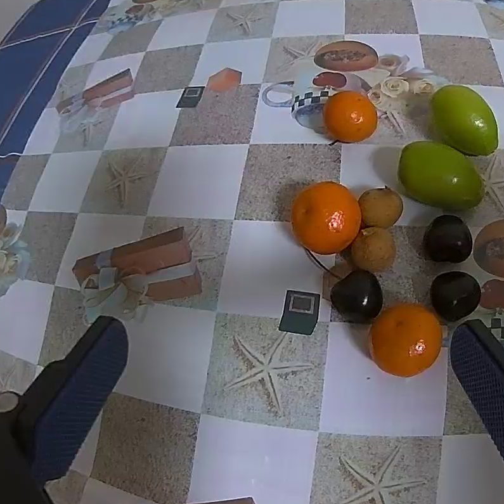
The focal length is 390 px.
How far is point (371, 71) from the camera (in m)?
0.299
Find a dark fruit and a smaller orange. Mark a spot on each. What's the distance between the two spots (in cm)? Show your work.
Dark fruit: at (445, 238), depth ≈ 20.3 cm
Smaller orange: at (350, 115), depth ≈ 24.6 cm
Difference across the image ≈ 9.0 cm
Depth difference = 24.6 − 20.3 = 4.3 cm
Straight-line distance = √(difference across the image² + depth difference²) = √(9.0² + 4.3²) = 10.0 cm
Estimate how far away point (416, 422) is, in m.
0.175
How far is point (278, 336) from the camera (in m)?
0.211
